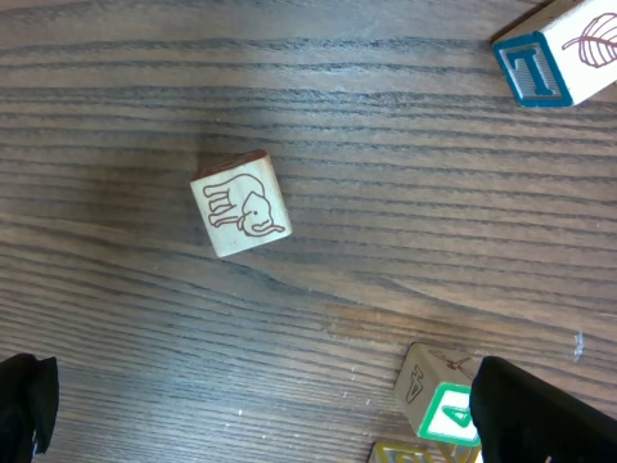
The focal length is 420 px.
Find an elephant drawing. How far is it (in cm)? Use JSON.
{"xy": [248, 214], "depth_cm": 15.1}
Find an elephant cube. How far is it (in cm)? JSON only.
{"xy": [237, 192], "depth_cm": 14.9}
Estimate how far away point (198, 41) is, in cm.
16.3
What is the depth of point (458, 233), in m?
0.187
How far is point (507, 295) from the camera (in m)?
0.196
